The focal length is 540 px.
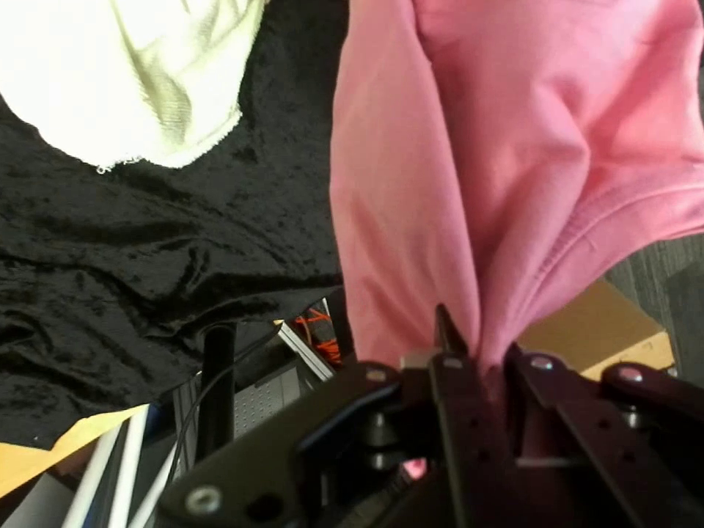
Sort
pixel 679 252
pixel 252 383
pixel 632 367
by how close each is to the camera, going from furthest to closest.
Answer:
pixel 679 252, pixel 252 383, pixel 632 367

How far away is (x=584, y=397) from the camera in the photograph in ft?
0.35

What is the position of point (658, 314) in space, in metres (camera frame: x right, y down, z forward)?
(1.155, 0.189, 1.990)

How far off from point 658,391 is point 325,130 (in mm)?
395

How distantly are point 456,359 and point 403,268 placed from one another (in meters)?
0.04

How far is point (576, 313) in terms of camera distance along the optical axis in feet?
3.04

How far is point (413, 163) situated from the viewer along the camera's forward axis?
16.0 centimetres

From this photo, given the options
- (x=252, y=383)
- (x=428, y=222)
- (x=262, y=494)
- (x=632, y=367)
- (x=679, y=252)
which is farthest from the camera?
(x=679, y=252)

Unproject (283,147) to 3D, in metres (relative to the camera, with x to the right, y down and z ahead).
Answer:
(-0.059, -0.101, 0.470)

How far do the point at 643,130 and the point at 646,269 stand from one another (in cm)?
192.5

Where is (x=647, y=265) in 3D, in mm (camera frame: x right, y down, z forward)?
(1037, 7, 1860)

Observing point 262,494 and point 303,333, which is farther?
point 303,333

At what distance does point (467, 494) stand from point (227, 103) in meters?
0.37

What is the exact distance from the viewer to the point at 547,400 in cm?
10.7

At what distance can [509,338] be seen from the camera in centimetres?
14.0

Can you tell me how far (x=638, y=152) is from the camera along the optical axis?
185mm

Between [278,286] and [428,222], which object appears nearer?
[428,222]

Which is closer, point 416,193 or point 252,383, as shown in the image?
point 416,193

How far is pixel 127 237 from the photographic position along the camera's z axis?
0.49 meters

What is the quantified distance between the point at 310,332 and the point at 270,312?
1084 mm

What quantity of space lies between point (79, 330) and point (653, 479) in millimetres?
534

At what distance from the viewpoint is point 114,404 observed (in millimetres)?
566

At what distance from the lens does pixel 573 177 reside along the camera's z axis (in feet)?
0.52
